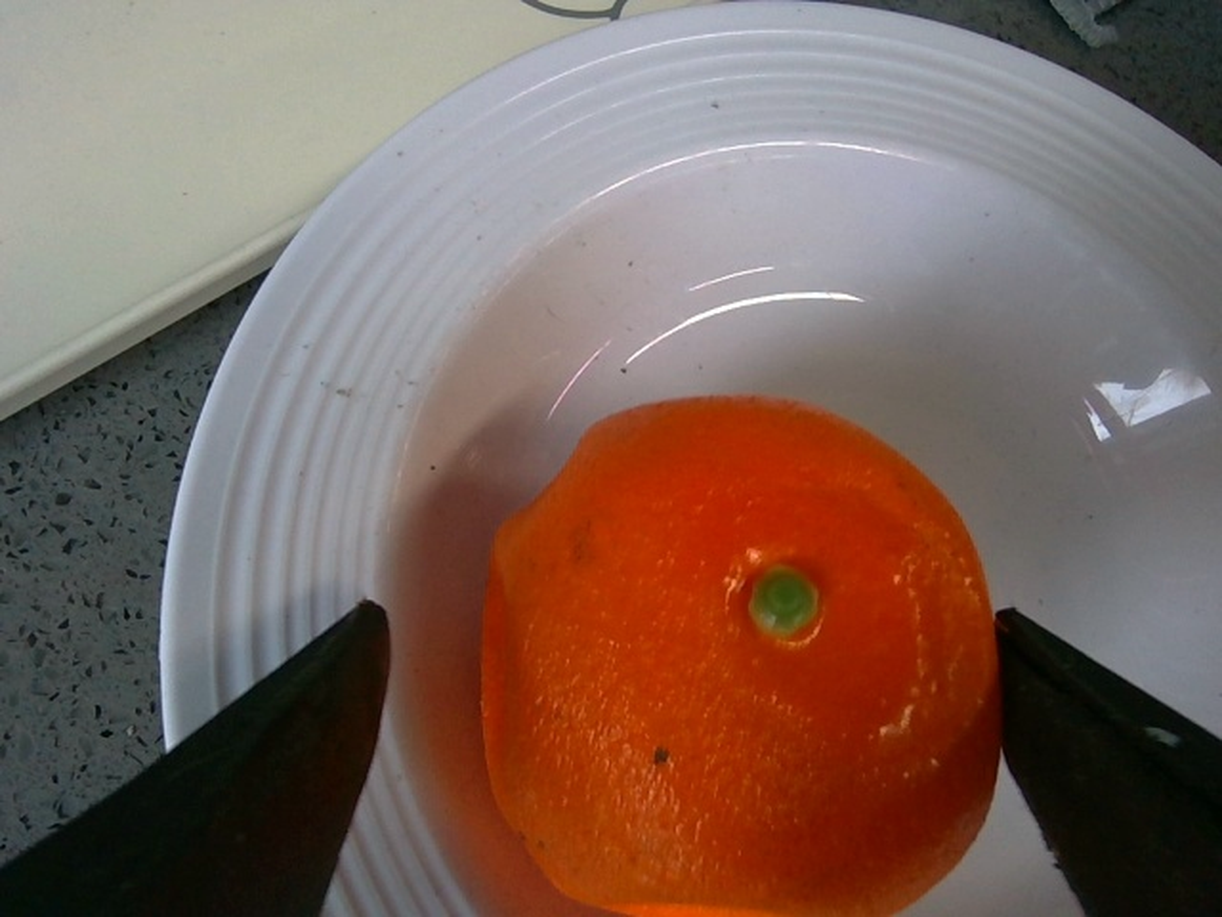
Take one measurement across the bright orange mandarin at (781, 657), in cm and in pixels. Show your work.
Real size: about 6.3 cm
Edges: (482, 657), (997, 657)
Size in the image = 997 - 482 = 515 px
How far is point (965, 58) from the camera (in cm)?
15.1
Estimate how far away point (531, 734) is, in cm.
8.9
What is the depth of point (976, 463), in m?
0.157
